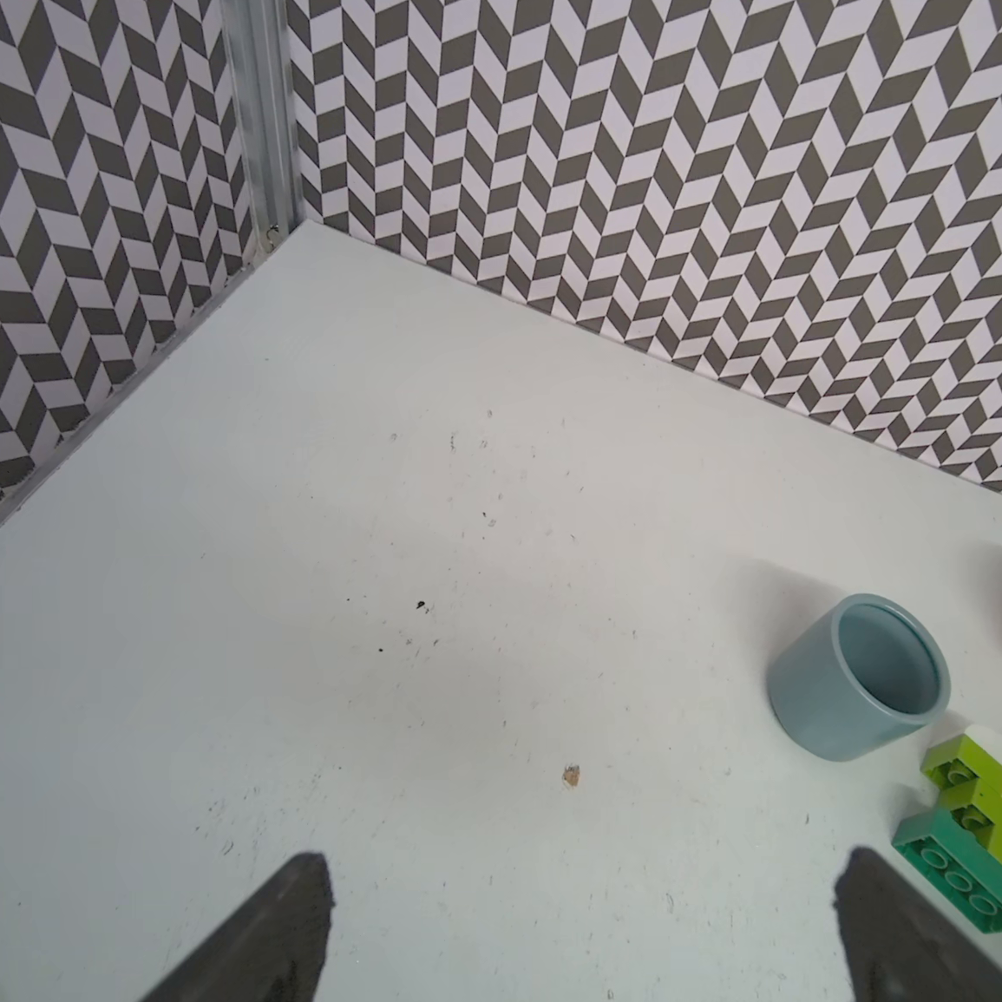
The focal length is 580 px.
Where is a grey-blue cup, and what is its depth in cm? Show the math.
Pixel: (842, 696)
Edge pixels: (791, 737), (926, 630)
Size in pixels = sqrt((926 - 791)^2 + (737 - 630)^2) = 172 px
True size ≈ 10.0 cm
Depth = focal length * true size / size in pixels = 580 * 10.0 / 172 = 33.7 cm
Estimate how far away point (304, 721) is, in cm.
30.2
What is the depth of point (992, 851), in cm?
32.6
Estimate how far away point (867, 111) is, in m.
0.416
